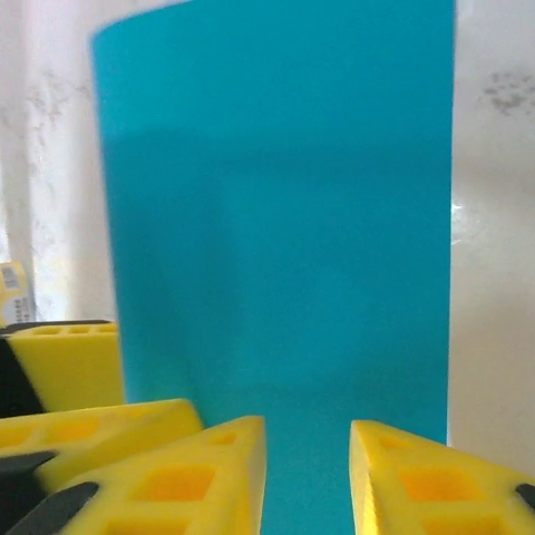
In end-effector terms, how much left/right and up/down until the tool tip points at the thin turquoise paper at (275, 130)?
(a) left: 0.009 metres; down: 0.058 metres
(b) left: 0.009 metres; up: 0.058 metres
b
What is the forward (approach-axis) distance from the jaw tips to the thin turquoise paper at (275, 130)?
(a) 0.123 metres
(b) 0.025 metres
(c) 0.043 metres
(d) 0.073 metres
c
